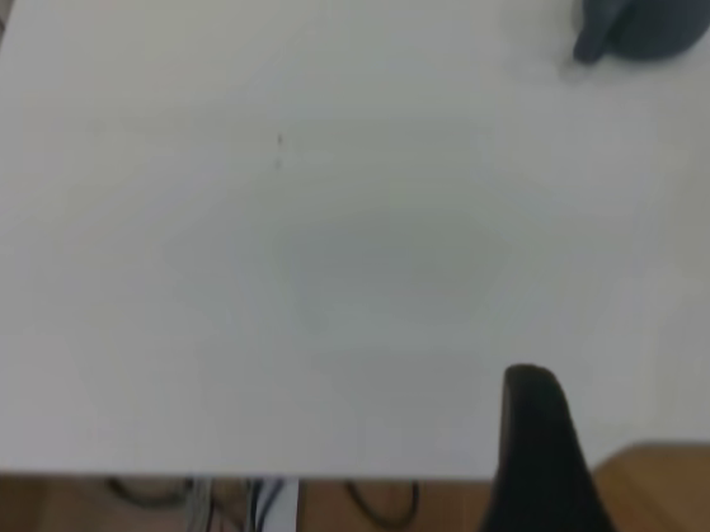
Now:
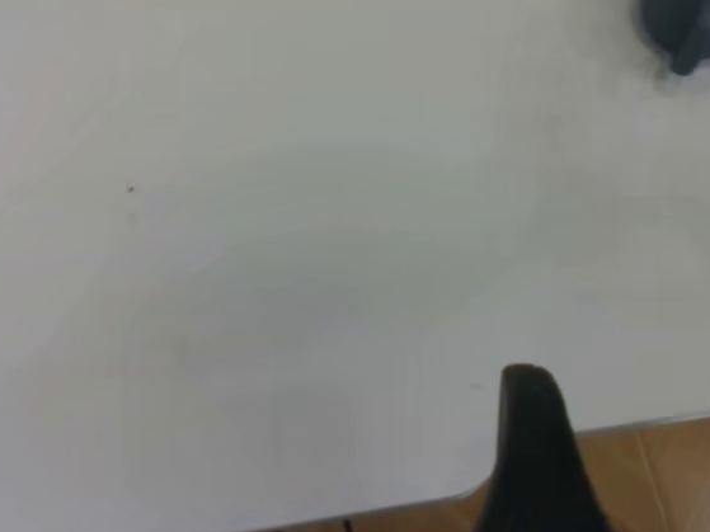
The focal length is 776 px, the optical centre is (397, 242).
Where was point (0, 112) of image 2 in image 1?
[170, 51]
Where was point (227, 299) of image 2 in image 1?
[359, 258]
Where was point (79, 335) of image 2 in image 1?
[220, 272]
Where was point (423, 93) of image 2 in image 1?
[577, 80]
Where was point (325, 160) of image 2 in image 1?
[470, 136]
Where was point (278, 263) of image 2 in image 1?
[412, 231]
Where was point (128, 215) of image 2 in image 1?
[277, 165]
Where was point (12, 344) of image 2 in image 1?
[159, 271]
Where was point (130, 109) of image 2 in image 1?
[289, 64]
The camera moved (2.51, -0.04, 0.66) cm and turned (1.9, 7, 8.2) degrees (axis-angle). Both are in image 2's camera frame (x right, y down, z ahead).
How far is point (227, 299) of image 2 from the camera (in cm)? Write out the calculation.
Same point in image 1: (359, 258)
Lens distortion: small
Corrected for the turn = (359, 258) rotated by (-1.9, -7, -8.2) degrees = (268, 296)
Parallax in x = 268 - 227 = 41 px
Pixels from centre = 268 - 397 = -129 px
Depth = (focal length * move right - pixels from centre * move ahead) / parallax = (776 * 2.51 - (-129) * 0.66) / 41 = (1947.76 - (-85.14)) / 41 = 2032.9 / 41 = 49.6 cm
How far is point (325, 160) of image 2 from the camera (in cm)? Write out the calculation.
Same point in image 1: (470, 136)
Lens distortion: small
Corrected for the turn = (470, 136) rotated by (-1.9, -7, -8.2) degrees = (361, 160)
Parallax in x = 361 - 325 = 36 px
Pixels from centre = 361 - 397 = -36 px
Depth = (focal length * move right - pixels from centre * move ahead) / parallax = (776 * 2.51 - (-36) * 0.66) / 36 = (1947.76 - (-23.76)) / 36 = 1971.52 / 36 = 54.8 cm
